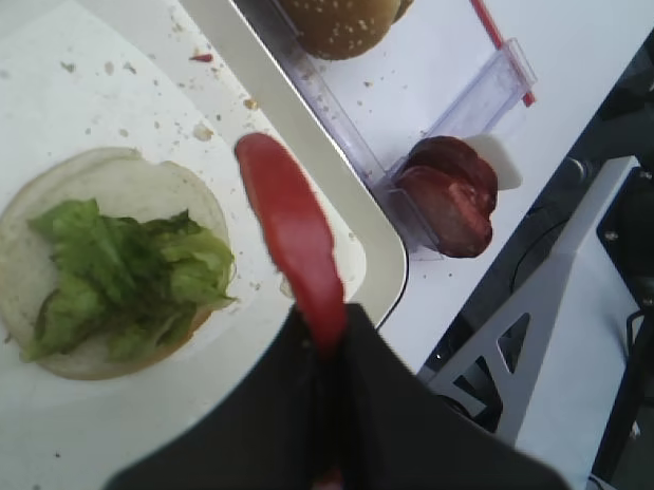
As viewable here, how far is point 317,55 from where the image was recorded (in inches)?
9.57

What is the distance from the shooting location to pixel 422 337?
325 millimetres

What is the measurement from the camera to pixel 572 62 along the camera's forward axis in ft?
1.347

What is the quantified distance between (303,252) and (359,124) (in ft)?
0.676

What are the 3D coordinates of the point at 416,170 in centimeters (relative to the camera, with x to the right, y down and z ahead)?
(4.5, -3.8, 26.0)

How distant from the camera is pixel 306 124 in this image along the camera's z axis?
25.3cm

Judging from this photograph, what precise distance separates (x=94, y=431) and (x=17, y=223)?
0.090 metres

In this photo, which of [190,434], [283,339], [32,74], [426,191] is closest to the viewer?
[190,434]

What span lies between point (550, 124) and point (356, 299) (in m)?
0.225

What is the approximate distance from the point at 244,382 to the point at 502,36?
355 mm

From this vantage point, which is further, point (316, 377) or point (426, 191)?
point (426, 191)

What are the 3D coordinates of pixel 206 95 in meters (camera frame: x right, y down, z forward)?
(-0.057, -0.071, 0.242)

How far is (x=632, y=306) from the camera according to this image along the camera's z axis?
42.6 centimetres

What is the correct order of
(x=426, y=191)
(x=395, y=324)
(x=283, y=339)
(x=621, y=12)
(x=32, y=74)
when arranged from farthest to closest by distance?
(x=621, y=12) → (x=395, y=324) → (x=426, y=191) → (x=32, y=74) → (x=283, y=339)

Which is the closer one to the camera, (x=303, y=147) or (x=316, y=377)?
(x=316, y=377)

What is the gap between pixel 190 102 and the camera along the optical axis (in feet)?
0.782

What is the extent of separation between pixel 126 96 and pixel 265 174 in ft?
0.483

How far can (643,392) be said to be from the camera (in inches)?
17.46

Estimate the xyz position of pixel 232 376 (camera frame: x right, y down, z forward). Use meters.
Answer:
(-0.045, 0.062, 0.250)

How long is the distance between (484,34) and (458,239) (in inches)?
6.74

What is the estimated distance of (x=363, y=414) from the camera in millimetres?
73

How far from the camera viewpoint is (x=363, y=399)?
0.255 feet

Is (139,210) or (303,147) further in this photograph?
(303,147)
